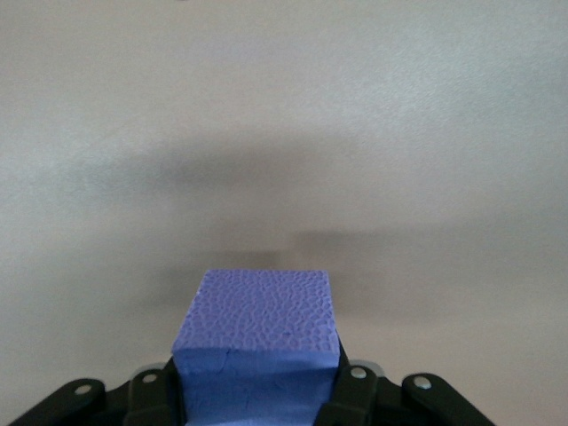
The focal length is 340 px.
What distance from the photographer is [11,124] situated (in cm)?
21.7

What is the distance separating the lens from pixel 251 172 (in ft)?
0.698

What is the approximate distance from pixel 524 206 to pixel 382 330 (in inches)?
4.62

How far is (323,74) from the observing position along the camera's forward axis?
0.643ft

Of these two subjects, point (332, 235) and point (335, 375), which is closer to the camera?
point (335, 375)

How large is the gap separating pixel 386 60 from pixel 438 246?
4.56 inches

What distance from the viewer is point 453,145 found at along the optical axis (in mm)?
200

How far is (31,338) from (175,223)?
0.151 metres

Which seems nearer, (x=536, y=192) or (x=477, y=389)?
(x=536, y=192)

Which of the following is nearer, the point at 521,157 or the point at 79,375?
the point at 521,157

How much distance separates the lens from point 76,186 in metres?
0.224

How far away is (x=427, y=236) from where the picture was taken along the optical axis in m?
0.214

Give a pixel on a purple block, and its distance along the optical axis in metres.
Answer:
[258,343], 0.125 metres

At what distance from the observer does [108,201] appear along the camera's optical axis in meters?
0.225

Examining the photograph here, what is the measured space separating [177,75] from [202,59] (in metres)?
0.018

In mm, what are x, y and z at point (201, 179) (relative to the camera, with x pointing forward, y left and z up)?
(216, 54, 22)

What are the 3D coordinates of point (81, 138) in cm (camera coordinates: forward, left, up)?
(21.6, 13.0, 4.8)

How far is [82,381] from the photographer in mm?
109
